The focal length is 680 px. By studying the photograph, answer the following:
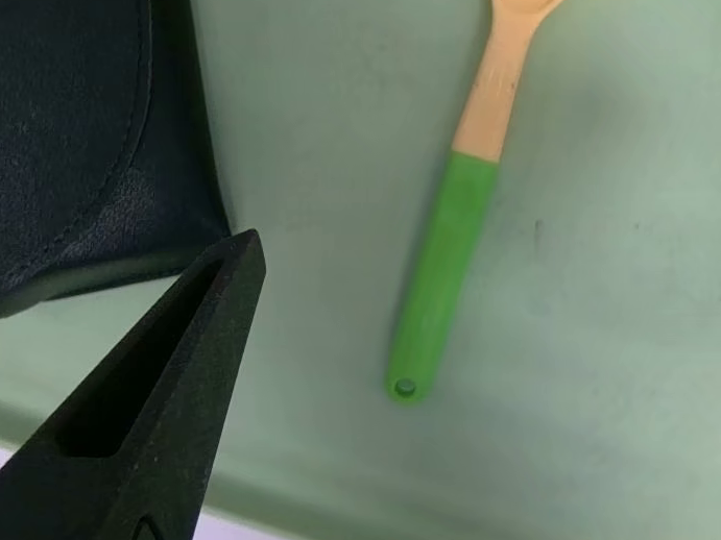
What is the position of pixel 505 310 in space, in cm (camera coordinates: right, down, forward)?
(4.5, 1.2, 20.3)

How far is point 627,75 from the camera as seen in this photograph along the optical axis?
0.616 ft

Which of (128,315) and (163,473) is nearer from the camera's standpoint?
(163,473)

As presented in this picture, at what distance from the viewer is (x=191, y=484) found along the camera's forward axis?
91 millimetres

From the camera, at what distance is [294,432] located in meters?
0.219

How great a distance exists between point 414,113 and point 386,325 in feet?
0.212

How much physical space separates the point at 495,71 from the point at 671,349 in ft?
0.325

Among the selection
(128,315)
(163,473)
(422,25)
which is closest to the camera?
(163,473)

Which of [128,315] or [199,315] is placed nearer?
[199,315]

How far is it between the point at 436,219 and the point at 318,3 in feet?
0.234

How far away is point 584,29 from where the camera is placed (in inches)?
7.41

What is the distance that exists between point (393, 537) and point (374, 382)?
2.06 inches

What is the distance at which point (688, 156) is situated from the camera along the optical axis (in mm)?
188

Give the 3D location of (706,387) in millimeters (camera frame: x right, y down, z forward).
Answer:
(107, 36, 196)

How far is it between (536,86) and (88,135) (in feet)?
0.395

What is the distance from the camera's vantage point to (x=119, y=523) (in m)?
0.071

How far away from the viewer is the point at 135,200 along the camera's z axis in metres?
0.187

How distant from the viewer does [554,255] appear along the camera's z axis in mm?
198

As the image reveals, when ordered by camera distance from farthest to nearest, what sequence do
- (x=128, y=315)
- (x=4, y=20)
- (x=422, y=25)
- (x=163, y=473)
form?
(x=128, y=315)
(x=422, y=25)
(x=4, y=20)
(x=163, y=473)

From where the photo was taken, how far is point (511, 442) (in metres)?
0.208

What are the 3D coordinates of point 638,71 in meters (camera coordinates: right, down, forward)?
(0.080, -0.058, 0.187)

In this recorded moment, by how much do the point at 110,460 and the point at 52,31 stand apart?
0.135 meters
